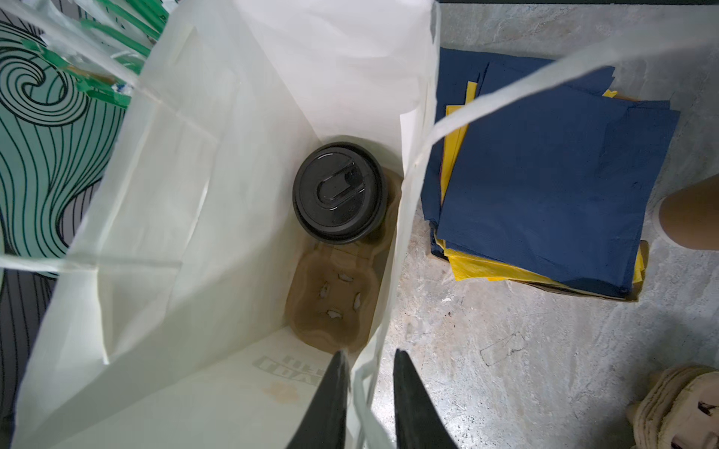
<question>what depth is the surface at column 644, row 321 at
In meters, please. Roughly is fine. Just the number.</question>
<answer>0.29</answer>
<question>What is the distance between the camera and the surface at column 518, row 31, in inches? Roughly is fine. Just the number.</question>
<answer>15</answer>
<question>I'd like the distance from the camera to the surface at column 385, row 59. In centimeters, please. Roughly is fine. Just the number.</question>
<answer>13</answer>
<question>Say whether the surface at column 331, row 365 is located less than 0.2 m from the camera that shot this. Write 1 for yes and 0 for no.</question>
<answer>1</answer>
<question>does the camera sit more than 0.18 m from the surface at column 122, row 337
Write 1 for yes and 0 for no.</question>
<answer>0</answer>
